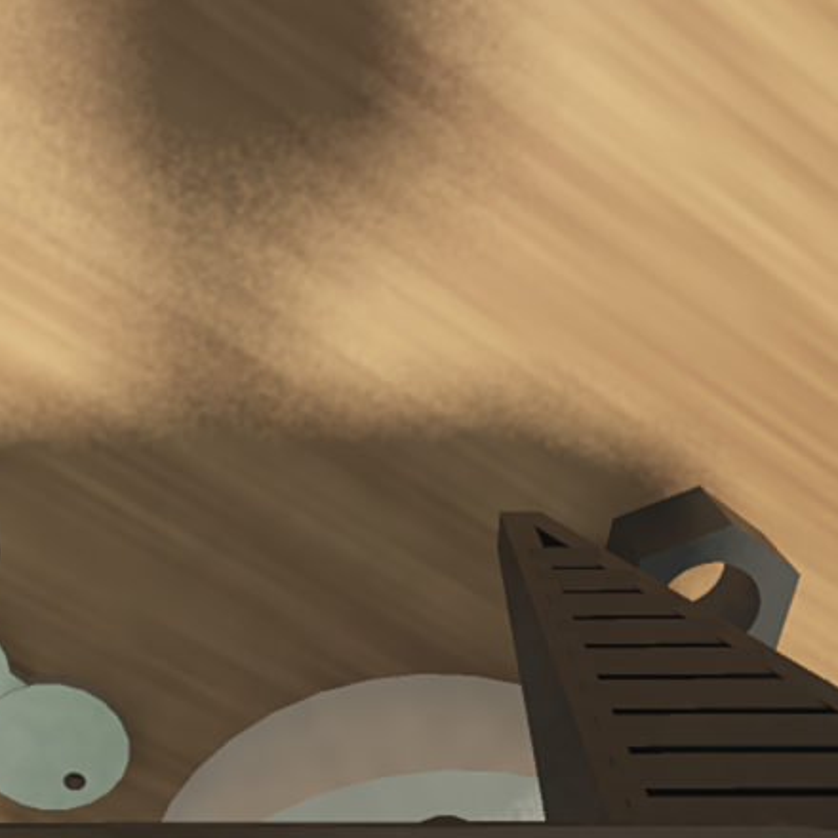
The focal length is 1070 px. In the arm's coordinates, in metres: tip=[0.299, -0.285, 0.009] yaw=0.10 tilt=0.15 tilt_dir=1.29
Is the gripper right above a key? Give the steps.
Key: pixel (46, 732)
Where the gripper would land: (249, 400)
Error right in the image: about -0.036 m
Error up in the image: about -0.059 m
Image right, in the arm's axes = (cos(yaw), sin(yaw)) = (cos(0.10), sin(0.10)) = (0.995, 0.100)
Image up, in the arm's axes = (-sin(yaw), cos(yaw)) = (-0.100, 0.995)
Move = error right * image right + error up * image up = -0.036 * (0.995, 0.100) + (-0.059) * (-0.100, 0.995) = (-0.030, -0.062) m
Target = tip + move = (0.299, -0.285) + (-0.030, -0.062) = (0.269, -0.347) m
Distance to move = sqrt((-0.030)^2 + (-0.062)^2) = 0.069 m
Lined up (within 0.02 m)? 0.069 >= 0.02, so no
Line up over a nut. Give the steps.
Nut: pixel (711, 538)
Where the gripper would land: (249, 400)
Error right in the image: about 0.069 m
Error up in the image: about -0.019 m
Image right, in the arm's axes = (cos(yaw), sin(yaw)) = (cos(0.10), sin(0.10)) = (0.995, 0.100)
Image up, in the arm's axes = (-sin(yaw), cos(yaw)) = (-0.100, 0.995)
Move = error right * image right + error up * image up = 0.069 * (0.995, 0.100) + (-0.019) * (-0.100, 0.995) = (0.071, -0.012) m
Target = tip + move = (0.299, -0.285) + (0.071, -0.012) = (0.370, -0.297) m
Distance to move = sqrt(0.071^2 + (-0.012)^2) = 0.072 m
Lined up to begin with (within 0.02 m)? 0.072 >= 0.02, so no
